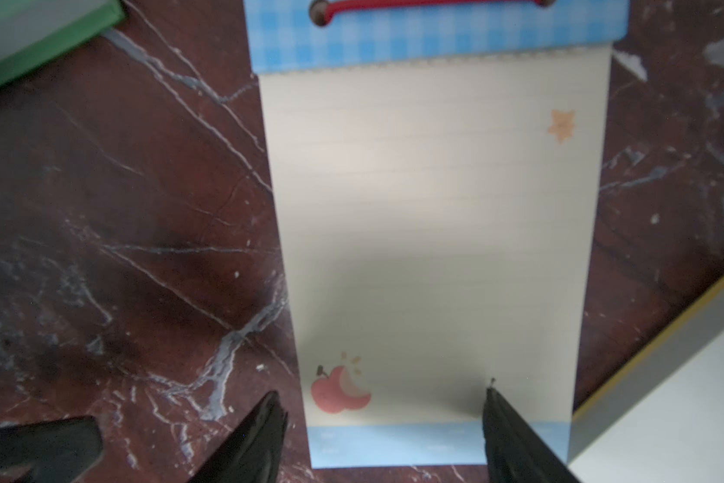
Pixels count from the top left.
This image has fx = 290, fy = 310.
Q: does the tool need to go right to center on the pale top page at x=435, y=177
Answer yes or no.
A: yes
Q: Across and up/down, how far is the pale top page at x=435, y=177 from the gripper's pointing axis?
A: right: 0.6 inches and up: 2.6 inches
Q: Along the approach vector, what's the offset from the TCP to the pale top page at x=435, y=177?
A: 0.8 inches
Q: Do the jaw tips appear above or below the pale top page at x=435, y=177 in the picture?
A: below
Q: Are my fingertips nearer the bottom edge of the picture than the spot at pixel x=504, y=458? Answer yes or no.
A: no
